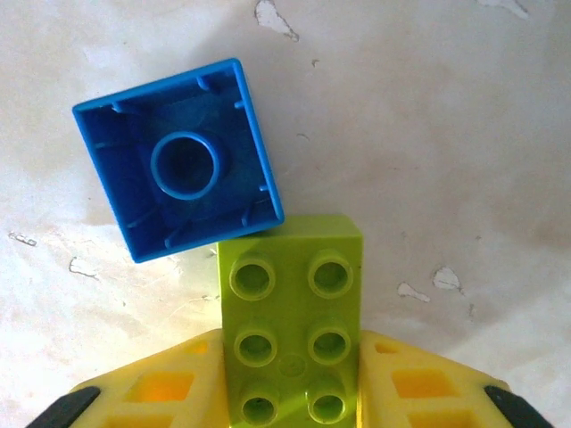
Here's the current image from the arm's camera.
Operator: Exchanging the blue lego at <185, 174> with the lime green brick at <290, 276>, does the blue lego at <185, 174> travel toward the image's right or left side?
Robot: right
Operator: Which should a helper touch first if told to work through the objects from right to left in this photo, the blue lego at <185, 174> or the lime green brick at <290, 276>?
Robot: the lime green brick
